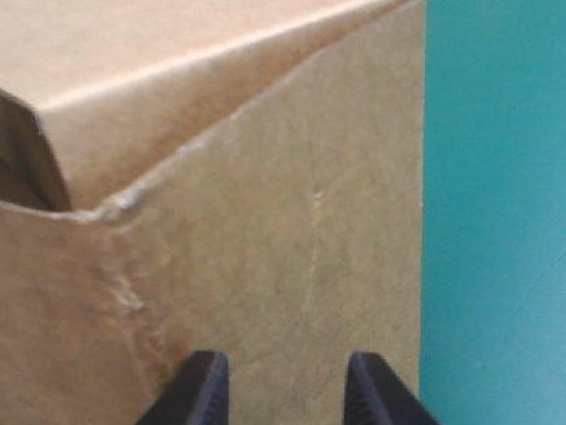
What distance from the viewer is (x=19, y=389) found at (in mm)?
135

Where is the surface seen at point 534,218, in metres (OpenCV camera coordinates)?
(0.116, 0.003, 0.308)

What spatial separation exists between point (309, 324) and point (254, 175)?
0.05 meters

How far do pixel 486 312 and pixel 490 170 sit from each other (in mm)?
80

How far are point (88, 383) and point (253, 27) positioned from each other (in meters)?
0.07

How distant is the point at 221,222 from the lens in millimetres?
120

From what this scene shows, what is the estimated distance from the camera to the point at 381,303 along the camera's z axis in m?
0.20

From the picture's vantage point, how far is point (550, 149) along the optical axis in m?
0.33

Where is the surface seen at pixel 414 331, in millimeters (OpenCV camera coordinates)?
(45, 41, 227)

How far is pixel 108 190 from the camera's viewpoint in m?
0.11

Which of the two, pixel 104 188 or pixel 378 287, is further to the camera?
pixel 378 287

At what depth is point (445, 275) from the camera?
305 mm

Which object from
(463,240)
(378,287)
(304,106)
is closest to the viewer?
(304,106)

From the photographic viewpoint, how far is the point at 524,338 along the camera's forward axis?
0.28 metres

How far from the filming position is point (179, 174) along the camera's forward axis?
108 mm

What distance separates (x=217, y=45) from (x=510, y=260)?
0.21 metres

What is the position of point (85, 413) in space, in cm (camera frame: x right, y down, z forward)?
(-3.8, 3.9, 12.7)

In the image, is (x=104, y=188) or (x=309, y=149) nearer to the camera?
(x=104, y=188)

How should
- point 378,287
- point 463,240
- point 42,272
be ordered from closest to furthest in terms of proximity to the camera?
point 42,272 < point 378,287 < point 463,240

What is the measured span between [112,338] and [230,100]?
0.161ft

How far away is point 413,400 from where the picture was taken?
100 millimetres

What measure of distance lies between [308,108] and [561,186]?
0.717 ft

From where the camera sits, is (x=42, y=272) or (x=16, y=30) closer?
(x=42, y=272)
